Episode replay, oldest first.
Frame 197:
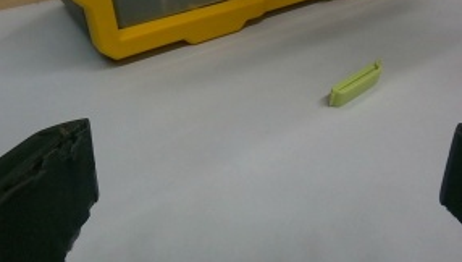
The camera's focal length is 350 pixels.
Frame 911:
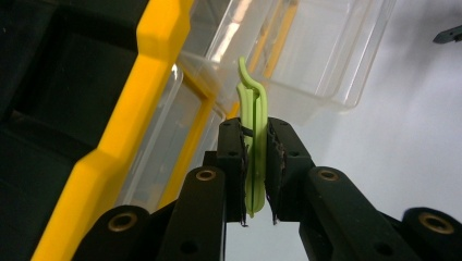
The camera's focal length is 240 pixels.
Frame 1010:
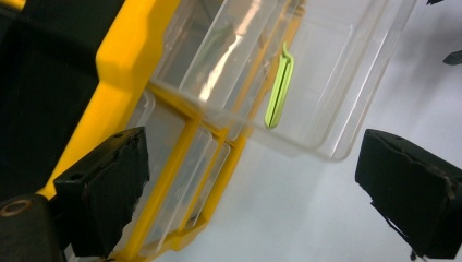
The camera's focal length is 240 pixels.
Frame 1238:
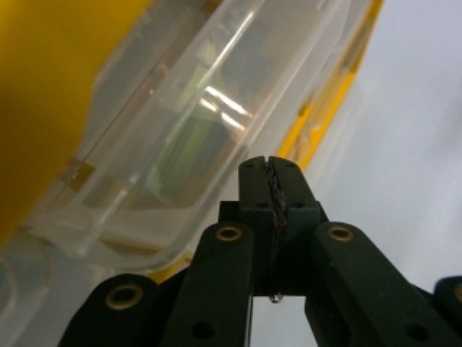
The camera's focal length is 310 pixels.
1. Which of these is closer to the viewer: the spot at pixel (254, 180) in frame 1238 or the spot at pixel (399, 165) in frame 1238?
the spot at pixel (254, 180) in frame 1238
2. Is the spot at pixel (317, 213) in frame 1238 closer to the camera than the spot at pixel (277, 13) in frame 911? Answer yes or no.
yes
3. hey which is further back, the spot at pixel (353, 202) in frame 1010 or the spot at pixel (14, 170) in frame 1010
the spot at pixel (353, 202) in frame 1010
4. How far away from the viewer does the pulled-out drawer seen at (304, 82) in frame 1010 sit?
15.6 inches
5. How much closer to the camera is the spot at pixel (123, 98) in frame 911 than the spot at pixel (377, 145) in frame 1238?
8.9 inches
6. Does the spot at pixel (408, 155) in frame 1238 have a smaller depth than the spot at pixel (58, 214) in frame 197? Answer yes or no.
no
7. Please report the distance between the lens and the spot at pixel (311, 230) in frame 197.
7.0 inches
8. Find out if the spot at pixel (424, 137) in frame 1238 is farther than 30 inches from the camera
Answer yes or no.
no
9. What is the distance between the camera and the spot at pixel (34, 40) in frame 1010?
4.2 inches
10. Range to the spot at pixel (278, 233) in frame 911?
14.8 inches
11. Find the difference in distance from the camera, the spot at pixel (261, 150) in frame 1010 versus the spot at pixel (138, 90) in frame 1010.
11.3 inches
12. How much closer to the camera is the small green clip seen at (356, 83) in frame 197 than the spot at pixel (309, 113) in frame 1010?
5.3 inches
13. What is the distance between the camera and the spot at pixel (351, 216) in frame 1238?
12.7 inches
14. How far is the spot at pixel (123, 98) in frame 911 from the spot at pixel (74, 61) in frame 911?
1.5 inches
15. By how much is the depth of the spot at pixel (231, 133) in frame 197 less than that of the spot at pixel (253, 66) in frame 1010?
2.3 inches
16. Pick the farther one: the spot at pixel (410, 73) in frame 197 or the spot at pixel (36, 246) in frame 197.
the spot at pixel (410, 73) in frame 197
